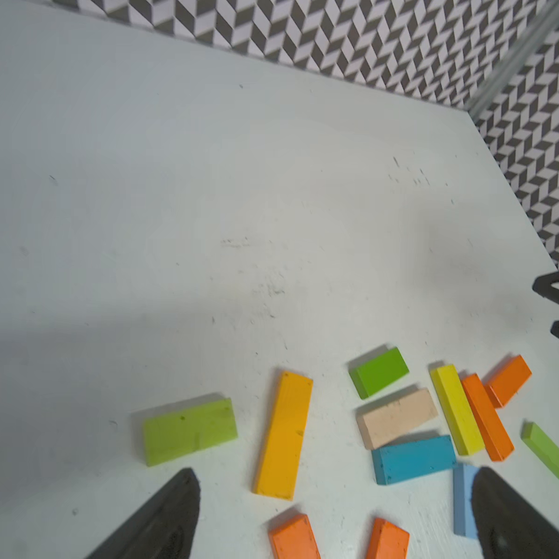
Work out how far left or right the amber block located at (284, 434) is from the claw.
=> 0.028 m left or so.
find the forward offset of the amber block located at (284, 434) from the fingertips along the gripper's pointing direction
=> About 0.117 m, forward only.
